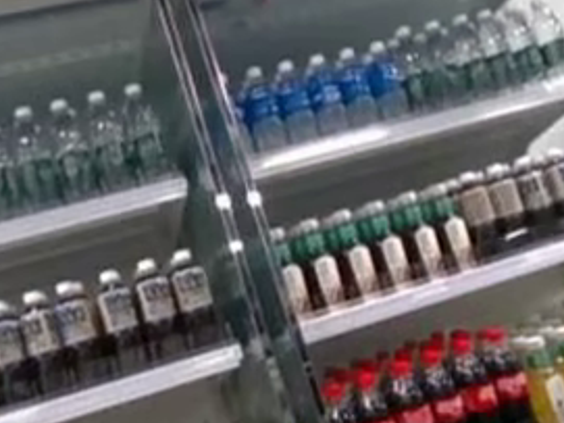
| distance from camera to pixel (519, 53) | 1.62 m |
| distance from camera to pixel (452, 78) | 1.57 m |
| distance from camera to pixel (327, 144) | 1.44 m |
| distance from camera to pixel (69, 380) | 1.18 m |
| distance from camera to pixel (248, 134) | 1.44 m |
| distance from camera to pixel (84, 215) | 1.26 m |
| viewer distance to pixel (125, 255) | 1.48 m |
